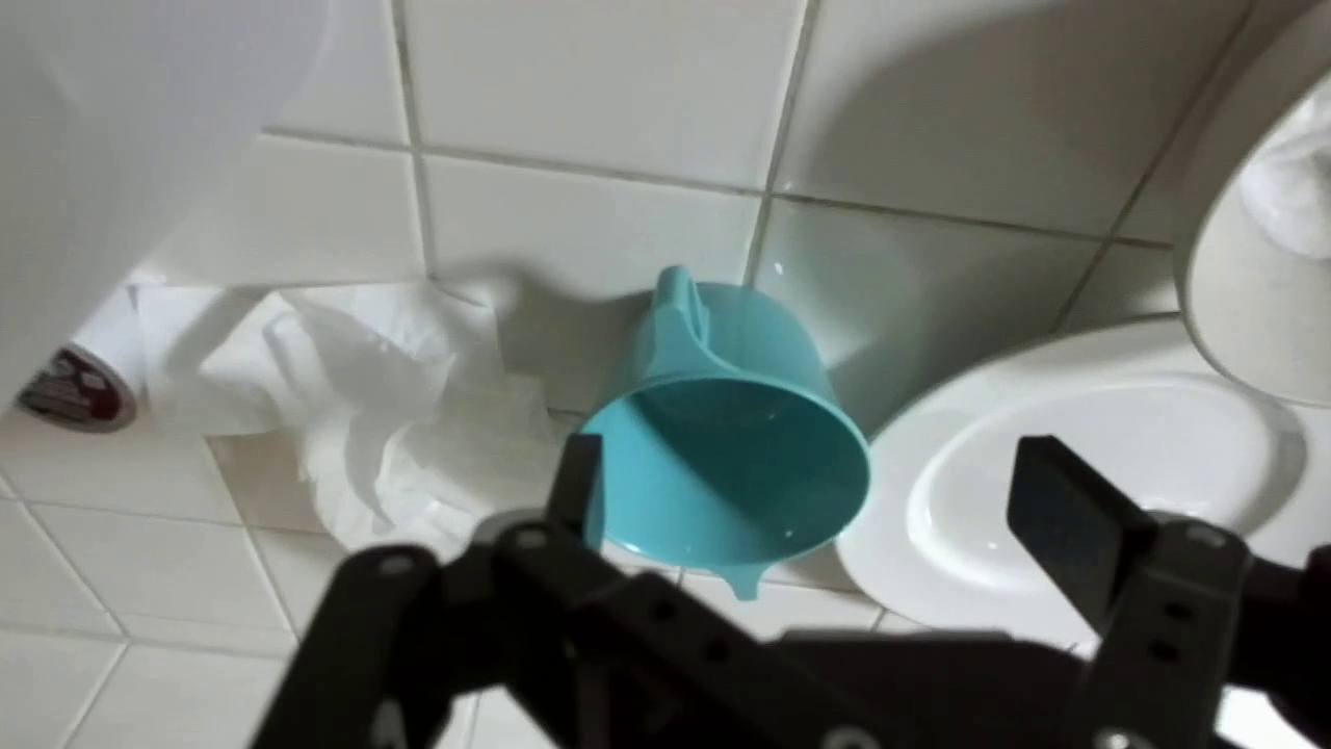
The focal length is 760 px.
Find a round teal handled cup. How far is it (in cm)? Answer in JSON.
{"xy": [736, 450], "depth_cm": 28.9}
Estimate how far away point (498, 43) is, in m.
0.212
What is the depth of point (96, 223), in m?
0.132
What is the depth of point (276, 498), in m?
0.372
